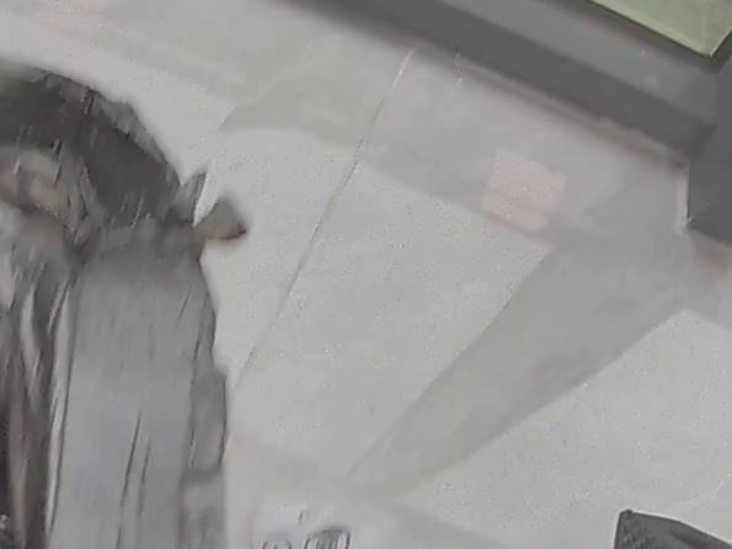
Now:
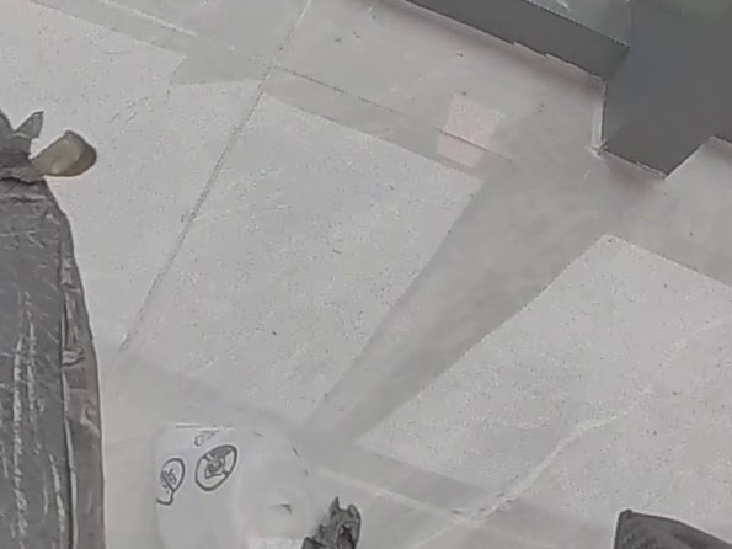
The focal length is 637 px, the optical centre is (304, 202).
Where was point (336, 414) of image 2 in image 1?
[432, 492]
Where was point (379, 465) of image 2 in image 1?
[474, 545]
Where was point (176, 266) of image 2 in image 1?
[273, 337]
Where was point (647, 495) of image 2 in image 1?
out of view
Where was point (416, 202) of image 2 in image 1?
[509, 278]
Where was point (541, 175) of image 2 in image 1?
[628, 252]
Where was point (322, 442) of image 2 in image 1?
[419, 520]
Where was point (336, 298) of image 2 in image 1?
[432, 374]
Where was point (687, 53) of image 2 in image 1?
out of view
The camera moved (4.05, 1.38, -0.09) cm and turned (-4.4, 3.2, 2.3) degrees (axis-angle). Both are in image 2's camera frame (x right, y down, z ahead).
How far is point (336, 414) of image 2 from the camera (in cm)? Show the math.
Same point in image 1: (432, 492)
Lens distortion: too large to triangulate
Estimated depth ≈ 35.2 cm
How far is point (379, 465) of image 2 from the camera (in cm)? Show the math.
Same point in image 1: (474, 545)
Lens distortion: too large to triangulate
Estimated depth ≈ 34.1 cm
